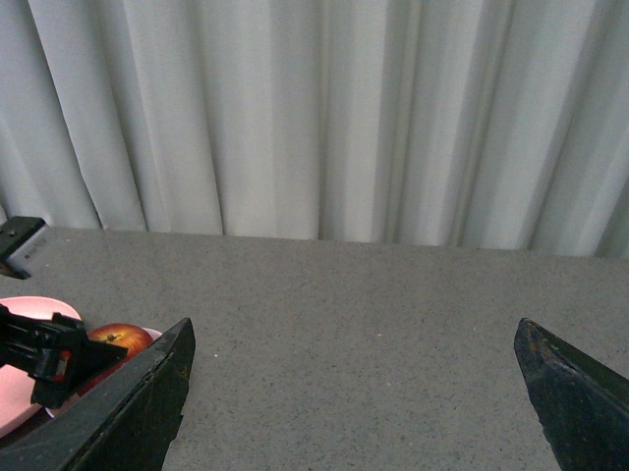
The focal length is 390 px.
Q1. The distance from the gripper fingertips to the apple is what? Round it.
A1. roughly 37 cm

